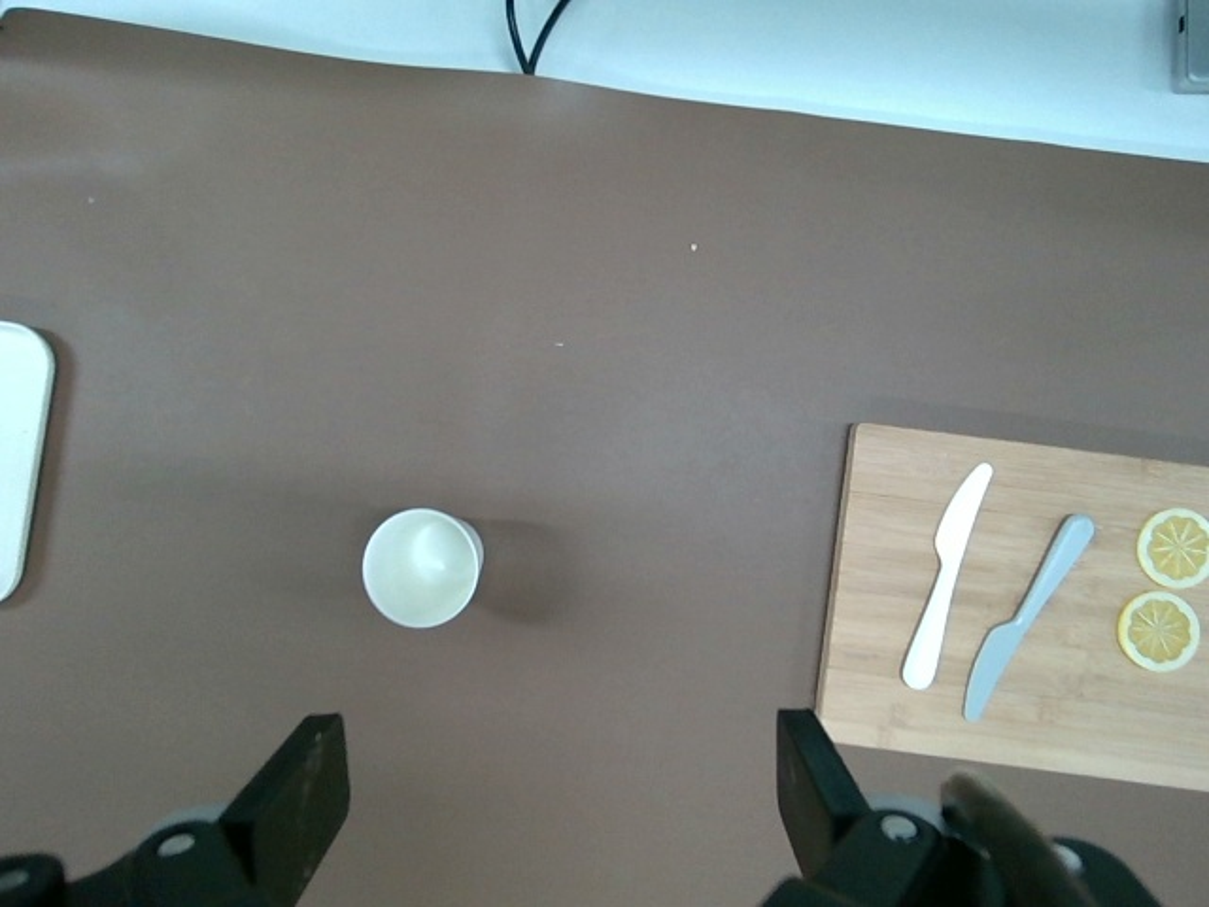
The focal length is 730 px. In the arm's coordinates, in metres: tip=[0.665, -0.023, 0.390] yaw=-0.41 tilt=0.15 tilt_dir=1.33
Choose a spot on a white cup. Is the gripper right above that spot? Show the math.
White cup: at (422, 565)
Spot straight below the gripper: (603, 552)
Offset right in the image ≈ -0.137 m
Offset up in the image ≈ -0.009 m
Image right, in the arm's axes = (cos(yaw), sin(yaw)) = (cos(-0.41), sin(-0.41)) = (0.917, -0.399)
Image up, in the arm's axes = (-sin(yaw), cos(yaw)) = (0.399, 0.917)
Move = offset right × image right + offset up × image up = -0.137 × (0.917, -0.399) + (-0.009) × (0.399, 0.917) = (-0.129, 0.046) m
Goal = tip + move = (0.665, -0.023) + (-0.129, 0.046) = (0.536, 0.023) m
Length of the move = √((-0.129)² + 0.046²) = 0.137 m
Lined up (within 0.02 m)? 0.137 ≥ 0.02, so no
